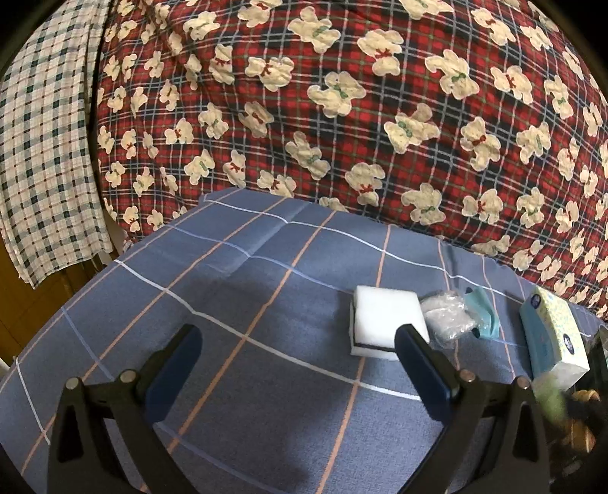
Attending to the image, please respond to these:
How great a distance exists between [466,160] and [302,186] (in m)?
0.267

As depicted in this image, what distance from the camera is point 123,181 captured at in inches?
18.56

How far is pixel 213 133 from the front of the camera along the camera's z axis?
376mm

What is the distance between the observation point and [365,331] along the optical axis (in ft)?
0.499

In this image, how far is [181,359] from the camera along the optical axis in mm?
83

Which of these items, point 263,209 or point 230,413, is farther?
point 263,209

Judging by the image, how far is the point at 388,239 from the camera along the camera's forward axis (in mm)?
308

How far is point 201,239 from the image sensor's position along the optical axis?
0.864ft

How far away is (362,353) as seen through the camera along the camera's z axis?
6.35 inches

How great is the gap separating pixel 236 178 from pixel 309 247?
246 mm

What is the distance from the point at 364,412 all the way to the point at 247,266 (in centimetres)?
17.3

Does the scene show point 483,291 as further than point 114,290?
Yes

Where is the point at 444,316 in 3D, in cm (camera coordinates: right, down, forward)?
(13.0, 5.0, 17.2)

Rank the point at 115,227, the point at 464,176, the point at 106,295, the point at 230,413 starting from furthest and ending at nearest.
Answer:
the point at 115,227 → the point at 464,176 → the point at 106,295 → the point at 230,413

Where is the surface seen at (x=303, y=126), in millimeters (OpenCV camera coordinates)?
(9, -194, 298)

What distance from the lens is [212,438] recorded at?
0.104m

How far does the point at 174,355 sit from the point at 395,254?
275 millimetres

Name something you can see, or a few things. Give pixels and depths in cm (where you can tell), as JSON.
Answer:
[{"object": "blue checked sheet", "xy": [228, 304], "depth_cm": 19.2}, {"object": "white sponge", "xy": [388, 323], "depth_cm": 15.7}, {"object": "crumpled clear plastic bag", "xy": [447, 317]}, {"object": "teal cloth", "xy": [485, 315], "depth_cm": 19.2}, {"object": "yellow-and-blue tissue box", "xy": [551, 334]}, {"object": "checked cloth", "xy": [42, 133]}]
